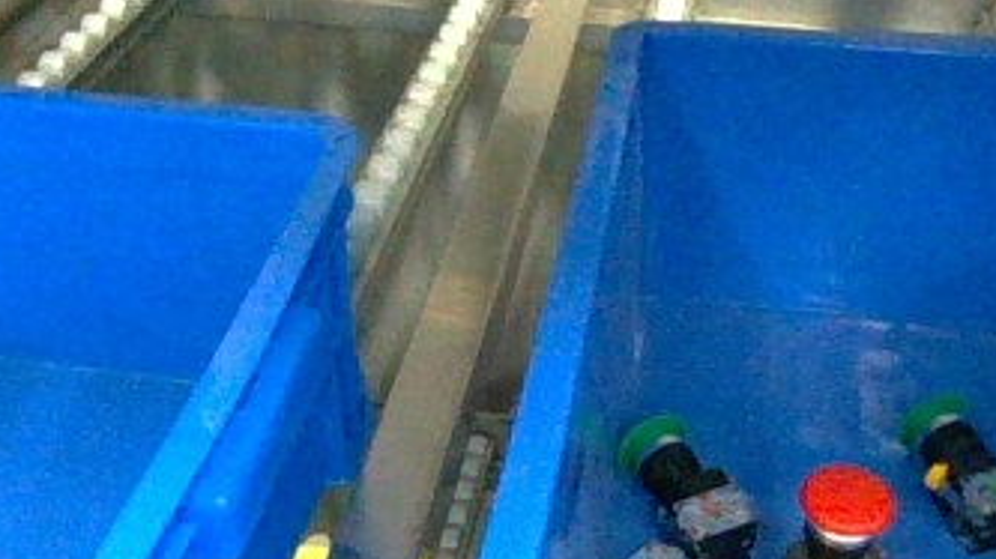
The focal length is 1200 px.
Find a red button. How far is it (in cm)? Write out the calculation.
Pixel: (850, 500)
Edges: (800, 502), (895, 502)
Apparent size = 895 - 800 = 95 px
Actual size ≈ 4.4 cm
Depth = focal length * actual size / apparent size = 1200 * 4.4 / 95 = 55.6 cm
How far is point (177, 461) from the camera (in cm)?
36.1
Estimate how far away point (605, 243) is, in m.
0.514
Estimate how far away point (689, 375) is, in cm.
68.3
